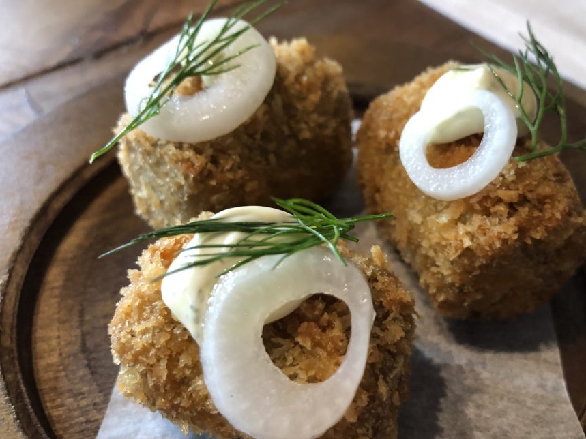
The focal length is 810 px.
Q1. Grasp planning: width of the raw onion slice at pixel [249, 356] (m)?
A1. ~0.023 meters.

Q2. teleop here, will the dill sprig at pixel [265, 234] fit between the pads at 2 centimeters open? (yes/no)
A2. Yes.

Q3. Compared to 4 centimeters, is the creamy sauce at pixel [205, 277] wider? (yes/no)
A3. No.

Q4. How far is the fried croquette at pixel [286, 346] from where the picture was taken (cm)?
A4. ~12.0 centimeters.

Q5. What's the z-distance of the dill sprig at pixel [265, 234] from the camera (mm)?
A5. ~120 millimeters.

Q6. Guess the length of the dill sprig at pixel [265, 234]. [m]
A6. ~0.043 meters.

